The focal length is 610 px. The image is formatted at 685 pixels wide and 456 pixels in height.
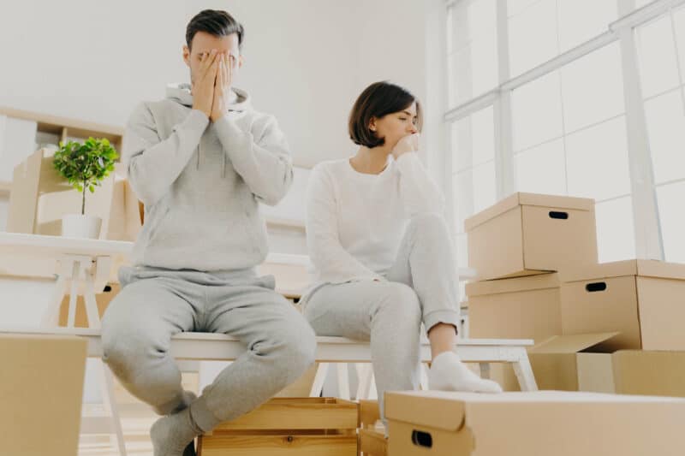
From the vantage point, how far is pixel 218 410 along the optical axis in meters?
1.08

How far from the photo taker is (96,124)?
3283 mm

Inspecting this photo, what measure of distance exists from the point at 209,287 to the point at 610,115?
2.12 m

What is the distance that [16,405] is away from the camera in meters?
0.87

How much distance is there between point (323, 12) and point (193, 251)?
350 cm

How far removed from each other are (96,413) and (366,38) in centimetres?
292

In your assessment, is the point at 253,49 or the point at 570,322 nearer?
the point at 570,322

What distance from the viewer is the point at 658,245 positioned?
2.35m

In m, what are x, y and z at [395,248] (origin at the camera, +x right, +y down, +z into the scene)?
(0.13, 0.05, 1.49)

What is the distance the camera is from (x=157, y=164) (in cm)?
123

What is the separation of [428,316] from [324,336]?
25 cm

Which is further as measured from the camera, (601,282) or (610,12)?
(610,12)

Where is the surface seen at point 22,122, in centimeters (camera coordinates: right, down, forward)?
(-165, -54, 316)

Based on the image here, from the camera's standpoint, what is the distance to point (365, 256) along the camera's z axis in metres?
1.46

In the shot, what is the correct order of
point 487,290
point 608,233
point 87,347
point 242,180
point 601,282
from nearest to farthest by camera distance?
point 87,347 < point 242,180 < point 601,282 < point 487,290 < point 608,233

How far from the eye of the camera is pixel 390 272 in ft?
4.51

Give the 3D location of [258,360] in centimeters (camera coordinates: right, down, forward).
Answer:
(-15, 24, 111)

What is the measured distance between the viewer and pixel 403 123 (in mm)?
1598

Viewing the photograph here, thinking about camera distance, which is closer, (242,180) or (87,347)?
(87,347)

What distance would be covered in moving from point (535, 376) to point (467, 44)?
255 centimetres

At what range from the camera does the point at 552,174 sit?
2934 mm

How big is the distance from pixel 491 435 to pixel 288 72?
366 centimetres

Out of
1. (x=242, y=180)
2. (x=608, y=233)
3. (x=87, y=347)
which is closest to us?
(x=87, y=347)
